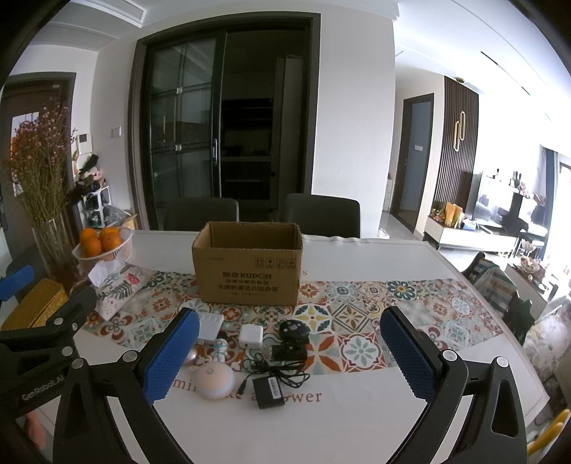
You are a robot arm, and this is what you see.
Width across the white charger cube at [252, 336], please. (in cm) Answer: 4.6 cm
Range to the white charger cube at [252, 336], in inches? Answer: 15.2 in
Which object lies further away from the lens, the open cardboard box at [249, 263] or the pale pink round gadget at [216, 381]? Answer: The open cardboard box
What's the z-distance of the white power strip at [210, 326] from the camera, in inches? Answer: 16.2 in
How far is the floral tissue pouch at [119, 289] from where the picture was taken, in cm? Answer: 42.6 cm
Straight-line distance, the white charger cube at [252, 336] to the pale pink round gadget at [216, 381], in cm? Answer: 11.8 cm
